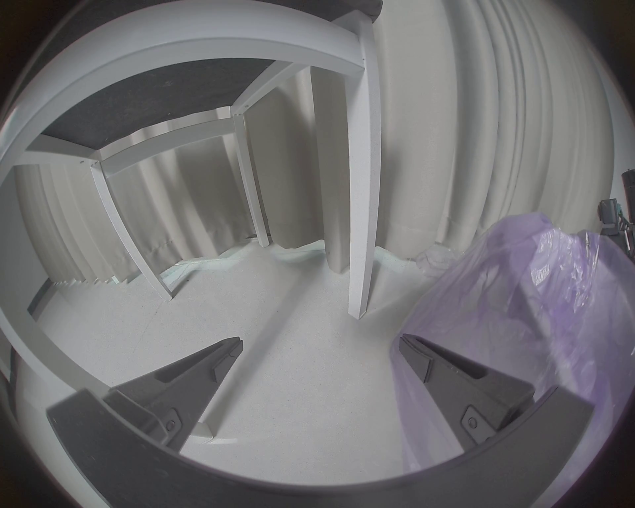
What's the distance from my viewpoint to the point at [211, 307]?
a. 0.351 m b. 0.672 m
a. 0.351 m
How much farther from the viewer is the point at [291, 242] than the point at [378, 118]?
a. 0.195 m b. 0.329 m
b. 0.329 m
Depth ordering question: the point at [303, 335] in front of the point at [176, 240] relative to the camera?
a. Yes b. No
a. Yes
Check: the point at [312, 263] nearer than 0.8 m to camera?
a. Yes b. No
a. Yes
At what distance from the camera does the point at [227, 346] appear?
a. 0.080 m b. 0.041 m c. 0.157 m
a. 0.080 m
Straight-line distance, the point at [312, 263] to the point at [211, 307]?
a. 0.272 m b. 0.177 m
a. 0.272 m
